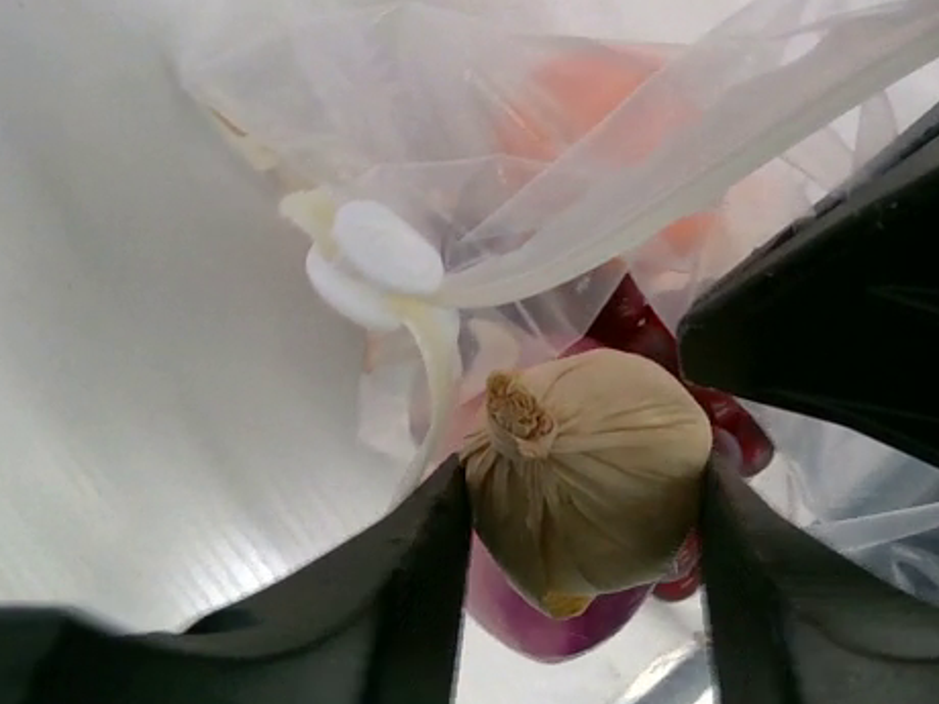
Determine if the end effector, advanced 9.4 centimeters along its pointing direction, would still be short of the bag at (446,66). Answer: yes
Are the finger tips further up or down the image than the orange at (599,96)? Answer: down
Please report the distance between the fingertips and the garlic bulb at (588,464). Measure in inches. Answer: approx. 0.8 inches
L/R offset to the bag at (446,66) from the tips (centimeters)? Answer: left: 5.2 centimeters
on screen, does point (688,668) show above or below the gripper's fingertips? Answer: below
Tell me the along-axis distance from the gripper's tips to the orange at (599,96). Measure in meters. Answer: approx. 0.216 meters
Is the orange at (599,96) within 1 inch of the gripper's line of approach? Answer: no
